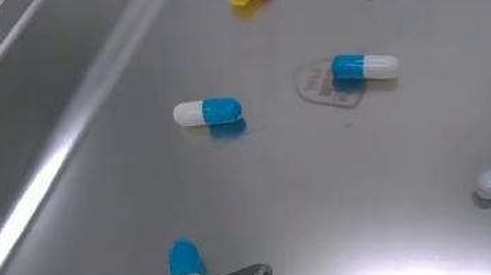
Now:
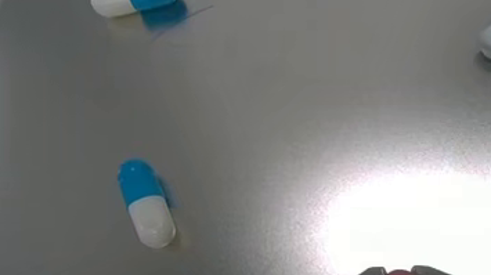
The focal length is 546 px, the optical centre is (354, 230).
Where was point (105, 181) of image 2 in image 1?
[158, 256]
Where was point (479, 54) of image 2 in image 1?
[474, 194]
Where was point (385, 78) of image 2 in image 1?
[395, 202]
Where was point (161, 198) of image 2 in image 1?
out of view
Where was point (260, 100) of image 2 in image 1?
[292, 207]
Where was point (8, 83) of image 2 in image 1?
[96, 167]
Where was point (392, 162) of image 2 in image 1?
[391, 272]
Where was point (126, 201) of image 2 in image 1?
out of view
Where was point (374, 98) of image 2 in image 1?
[384, 218]
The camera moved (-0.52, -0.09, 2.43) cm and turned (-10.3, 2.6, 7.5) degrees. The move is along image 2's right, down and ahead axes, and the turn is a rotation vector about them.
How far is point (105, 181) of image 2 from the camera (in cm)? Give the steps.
In image 1: (158, 256)
Lens distortion: small
With the camera's turn undone = (158, 256) rotated by (10.3, -2.6, -7.5) degrees = (128, 185)
Shift in x = 128 − 105 = 23 px
Pixels from centre = 128 − 354 = -226 px
Depth = (focal length × move right − pixels from centre × move ahead) / shift = (546 × (-0.52) − (-226) × 2.43) / 23 = (-283.92 − (-549.18)) / 23 = 265.26 / 23 = 11.5 cm
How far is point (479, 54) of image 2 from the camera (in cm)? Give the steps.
In image 1: (474, 194)
Lens distortion: small
With the camera's turn undone = (474, 194) rotated by (10.3, -2.6, -7.5) degrees = (439, 80)
Shift in x = 439 − 479 = -40 px
Pixels from centre = 439 − 354 = 85 px
Depth = (focal length × move right − pixels from centre × move ahead) / shift = (546 × (-0.52) − 85 × 2.43) / (-40) = (-283.92 − 206.55) / (-40) = -490.47 / (-40) = 12.3 cm
